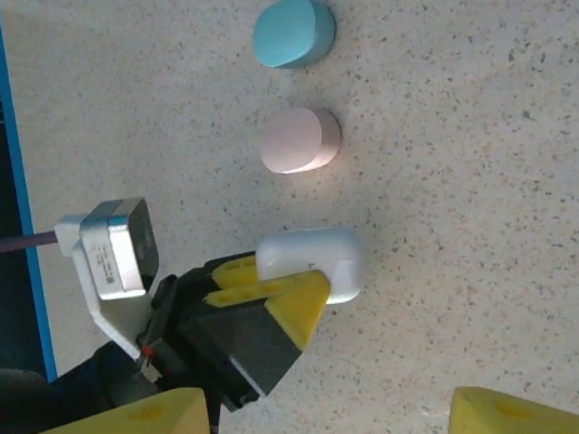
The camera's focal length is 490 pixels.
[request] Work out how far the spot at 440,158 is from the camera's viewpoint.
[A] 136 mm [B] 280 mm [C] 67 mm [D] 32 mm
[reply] [B] 280 mm
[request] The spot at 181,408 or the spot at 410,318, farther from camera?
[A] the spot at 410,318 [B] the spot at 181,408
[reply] [A] the spot at 410,318
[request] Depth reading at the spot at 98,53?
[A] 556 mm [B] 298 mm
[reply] [A] 556 mm
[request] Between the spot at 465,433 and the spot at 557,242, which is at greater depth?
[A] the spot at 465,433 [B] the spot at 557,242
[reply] [B] the spot at 557,242
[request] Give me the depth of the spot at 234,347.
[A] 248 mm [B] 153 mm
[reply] [A] 248 mm
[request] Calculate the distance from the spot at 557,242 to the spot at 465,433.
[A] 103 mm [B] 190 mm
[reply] [B] 190 mm
